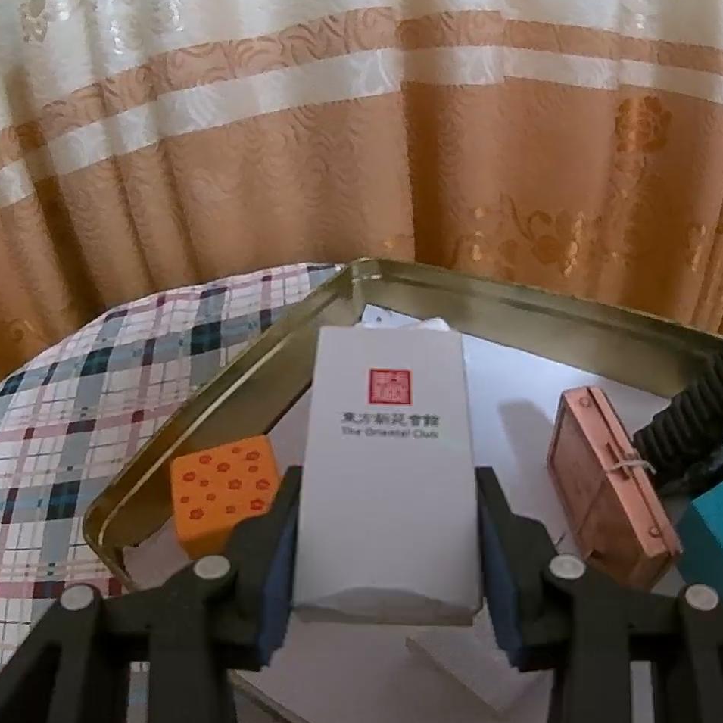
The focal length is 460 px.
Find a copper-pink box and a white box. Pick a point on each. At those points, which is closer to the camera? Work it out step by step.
Copper-pink box: pixel (621, 527), depth: about 12.2 cm
White box: pixel (386, 544), depth: about 9.3 cm
Compare the depths: 9.3 < 12.2
Answer: white box
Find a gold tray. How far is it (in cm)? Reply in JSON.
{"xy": [647, 353], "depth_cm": 19.4}
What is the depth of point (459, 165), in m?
0.37
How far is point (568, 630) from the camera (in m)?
0.06
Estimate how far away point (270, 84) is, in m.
0.29
